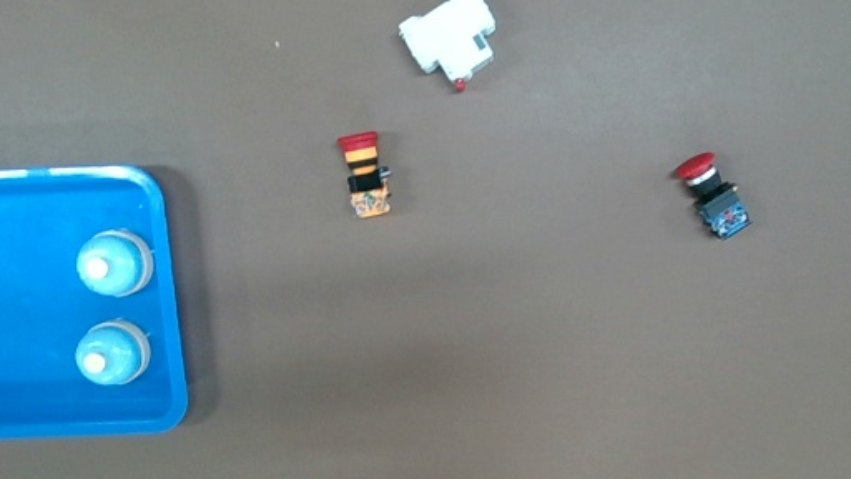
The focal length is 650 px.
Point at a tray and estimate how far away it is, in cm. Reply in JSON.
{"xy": [62, 177], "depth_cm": 59.8}
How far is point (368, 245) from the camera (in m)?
0.634
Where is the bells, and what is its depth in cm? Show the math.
Pixel: (112, 261)
Edges: (115, 230), (115, 296)
Span in pixels = 296 - 230 = 66 px
Actual span ~ 6.3 cm
Distance = focal length * actual span / span in pixels = 650 * 6.3 / 66 = 62.0 cm
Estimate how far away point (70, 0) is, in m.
0.599
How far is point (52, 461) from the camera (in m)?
0.676
